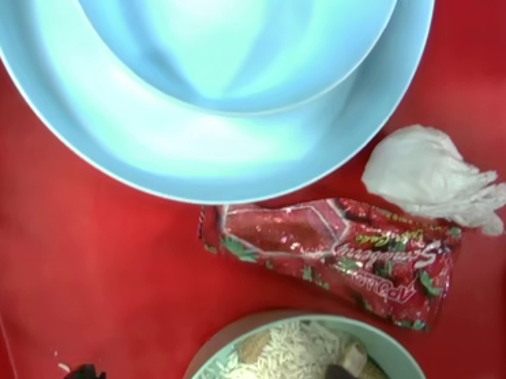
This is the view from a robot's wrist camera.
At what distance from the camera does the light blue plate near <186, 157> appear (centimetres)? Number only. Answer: 19.6
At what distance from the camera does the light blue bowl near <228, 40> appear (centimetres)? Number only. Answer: 19.4
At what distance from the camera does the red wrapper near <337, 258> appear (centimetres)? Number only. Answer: 21.8
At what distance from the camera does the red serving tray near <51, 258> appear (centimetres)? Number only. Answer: 20.2
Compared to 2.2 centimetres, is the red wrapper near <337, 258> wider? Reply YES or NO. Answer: YES
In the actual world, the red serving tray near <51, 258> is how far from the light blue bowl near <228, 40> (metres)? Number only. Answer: 0.126
